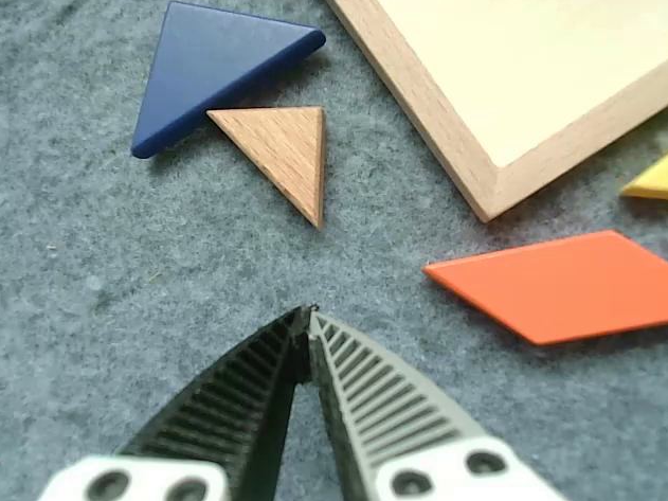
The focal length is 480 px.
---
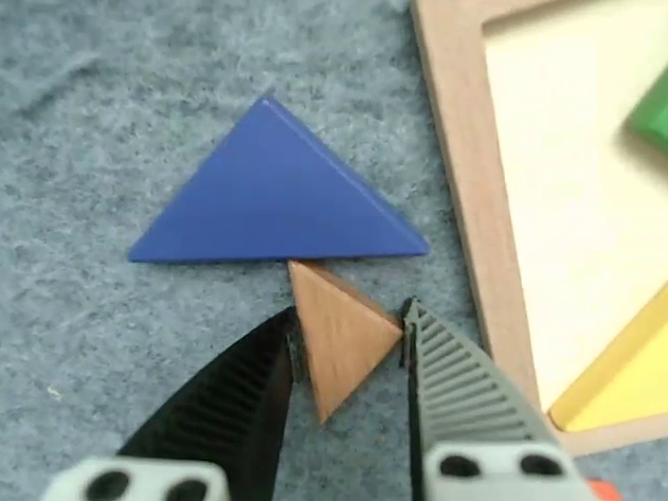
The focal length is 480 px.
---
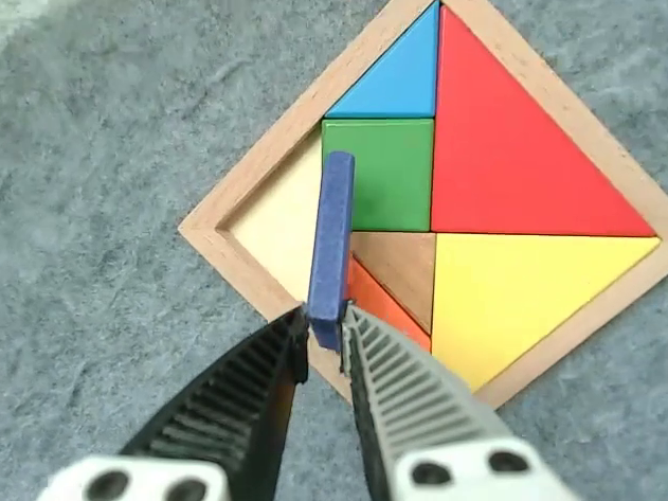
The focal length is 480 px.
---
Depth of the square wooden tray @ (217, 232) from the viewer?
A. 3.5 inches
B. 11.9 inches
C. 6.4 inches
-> C
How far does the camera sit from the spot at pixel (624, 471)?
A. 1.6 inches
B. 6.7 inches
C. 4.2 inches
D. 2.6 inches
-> B
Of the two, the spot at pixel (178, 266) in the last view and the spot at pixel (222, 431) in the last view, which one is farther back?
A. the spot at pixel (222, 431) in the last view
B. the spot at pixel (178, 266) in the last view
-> B
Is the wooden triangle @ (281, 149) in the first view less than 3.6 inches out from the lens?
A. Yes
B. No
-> B
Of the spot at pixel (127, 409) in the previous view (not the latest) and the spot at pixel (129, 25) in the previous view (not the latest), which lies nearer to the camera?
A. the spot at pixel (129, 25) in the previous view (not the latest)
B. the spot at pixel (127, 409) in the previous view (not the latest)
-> A
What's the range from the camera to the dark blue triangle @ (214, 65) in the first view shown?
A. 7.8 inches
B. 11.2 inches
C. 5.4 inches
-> C
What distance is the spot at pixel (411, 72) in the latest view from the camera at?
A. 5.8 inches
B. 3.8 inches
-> A
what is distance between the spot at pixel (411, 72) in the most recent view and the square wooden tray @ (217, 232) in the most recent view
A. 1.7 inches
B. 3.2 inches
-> B
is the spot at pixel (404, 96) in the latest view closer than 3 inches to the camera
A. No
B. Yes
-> A
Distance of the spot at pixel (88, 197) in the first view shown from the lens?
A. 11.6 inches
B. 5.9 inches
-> B
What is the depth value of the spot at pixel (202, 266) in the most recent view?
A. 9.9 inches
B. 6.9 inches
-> B
